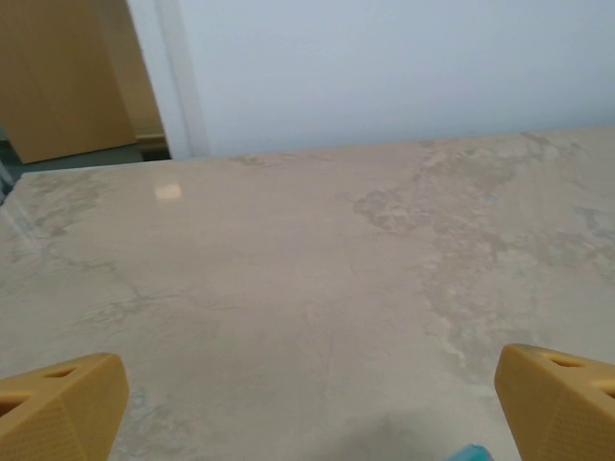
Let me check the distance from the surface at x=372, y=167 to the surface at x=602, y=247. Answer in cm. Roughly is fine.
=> It comes to 29 centimeters.
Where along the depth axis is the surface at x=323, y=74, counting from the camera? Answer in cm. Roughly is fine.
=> 57 centimeters from the camera.
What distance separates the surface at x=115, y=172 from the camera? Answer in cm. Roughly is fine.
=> Somewhere near 54 centimeters.
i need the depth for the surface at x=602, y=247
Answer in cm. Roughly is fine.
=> I'd say 42 centimeters.
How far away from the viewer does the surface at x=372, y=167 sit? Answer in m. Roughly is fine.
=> It's 0.53 meters away.
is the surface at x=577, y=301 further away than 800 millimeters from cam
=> no
